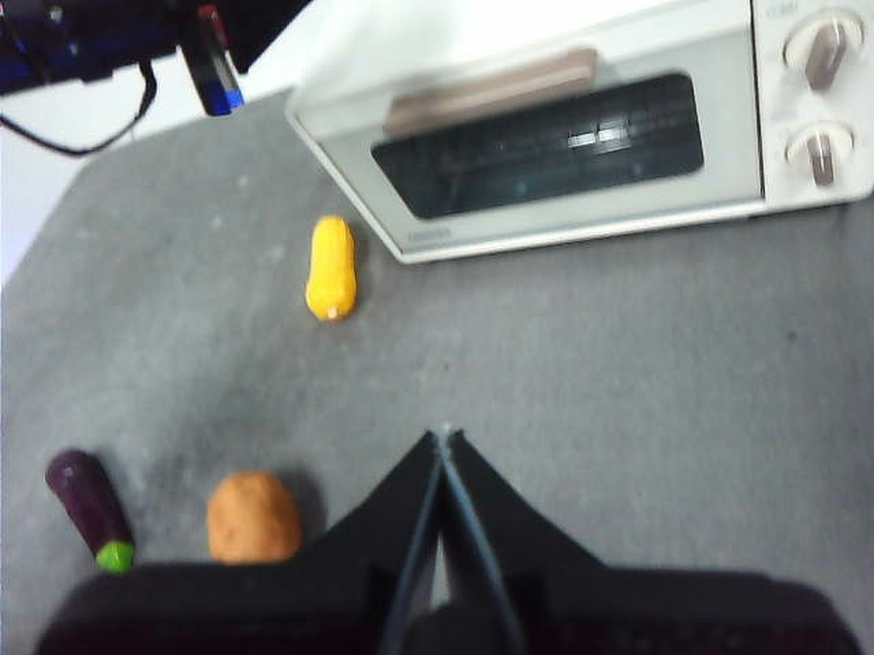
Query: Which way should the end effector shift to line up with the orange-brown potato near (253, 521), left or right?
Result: left
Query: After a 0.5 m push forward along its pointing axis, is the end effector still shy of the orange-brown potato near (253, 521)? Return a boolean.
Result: false
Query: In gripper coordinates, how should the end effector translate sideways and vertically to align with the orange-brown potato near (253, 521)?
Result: left: 0.136 m / down: 0.213 m
